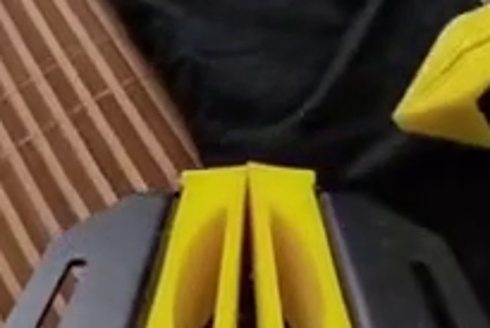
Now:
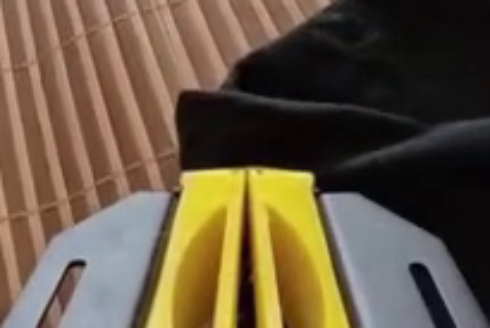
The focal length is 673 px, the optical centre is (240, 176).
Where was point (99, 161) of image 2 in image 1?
out of view
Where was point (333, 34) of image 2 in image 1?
out of view
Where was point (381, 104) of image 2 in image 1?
out of view
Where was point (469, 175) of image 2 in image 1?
out of view
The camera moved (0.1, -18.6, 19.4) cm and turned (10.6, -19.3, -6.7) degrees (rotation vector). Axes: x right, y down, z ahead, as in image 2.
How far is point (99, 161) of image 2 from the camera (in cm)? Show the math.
Match in image 1: out of view, so can't triangulate
Estimated depth: about 28.0 cm
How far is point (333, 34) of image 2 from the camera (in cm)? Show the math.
Match in image 1: out of view, so can't triangulate
Estimated depth: about 27.7 cm
